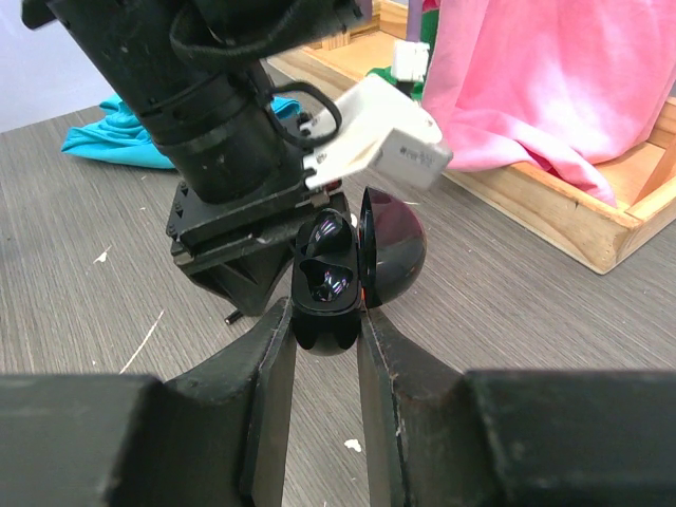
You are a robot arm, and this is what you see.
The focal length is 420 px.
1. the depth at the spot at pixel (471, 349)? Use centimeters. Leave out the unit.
29.9
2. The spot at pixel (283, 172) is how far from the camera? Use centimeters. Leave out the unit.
21.2
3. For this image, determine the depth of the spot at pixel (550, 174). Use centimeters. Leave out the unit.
35.0
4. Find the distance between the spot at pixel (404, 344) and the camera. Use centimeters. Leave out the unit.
9.9
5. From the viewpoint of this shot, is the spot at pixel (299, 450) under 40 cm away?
yes
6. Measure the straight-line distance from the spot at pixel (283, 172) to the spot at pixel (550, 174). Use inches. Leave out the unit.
10.0
